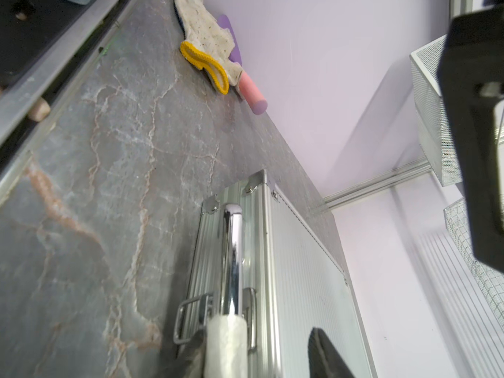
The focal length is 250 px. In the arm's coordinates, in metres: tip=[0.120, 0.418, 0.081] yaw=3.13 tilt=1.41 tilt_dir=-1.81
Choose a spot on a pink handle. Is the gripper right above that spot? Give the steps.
Pink handle: at (252, 94)
Spot straight below the gripper: (144, 374)
Offset right in the image ≈ 0.020 m
Offset up in the image ≈ 0.335 m
Image right, in the arm's axes = (cos(yaw), sin(yaw)) = (cos(3.13), sin(3.13)) = (-1.000, 0.012)
Image up, in the arm's axes = (-sin(yaw), cos(yaw)) = (-0.012, -1.000)
Move = offset right × image right + offset up × image up = 0.020 × (-1.000, 0.012) + 0.335 × (-0.012, -1.000) = (-0.024, -0.335) m
New position = tip + move = (0.120, 0.418) + (-0.024, -0.335) = (0.096, 0.083) m
Distance to move = √((-0.024)² + (-0.335)²) = 0.336 m
Lined up (within 0.02 m)? 0.336 ≥ 0.02, so no
